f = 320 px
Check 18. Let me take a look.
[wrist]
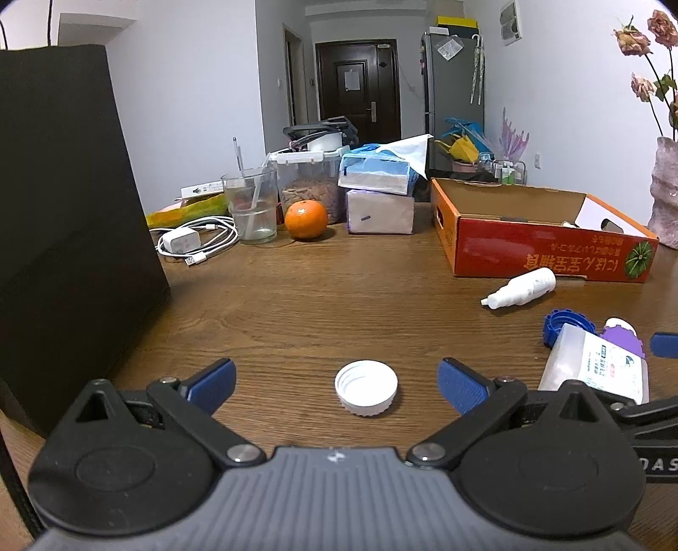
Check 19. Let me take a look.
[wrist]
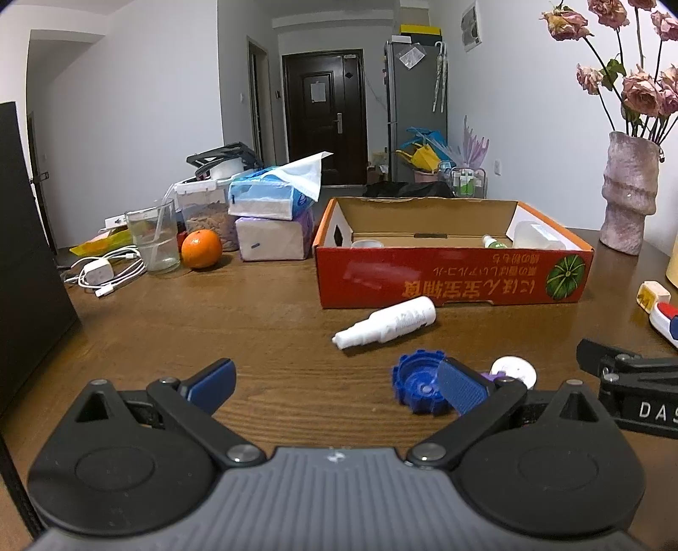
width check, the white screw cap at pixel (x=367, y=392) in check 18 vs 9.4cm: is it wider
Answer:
No.
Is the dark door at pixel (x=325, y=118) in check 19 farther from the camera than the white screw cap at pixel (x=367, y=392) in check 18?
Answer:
Yes.
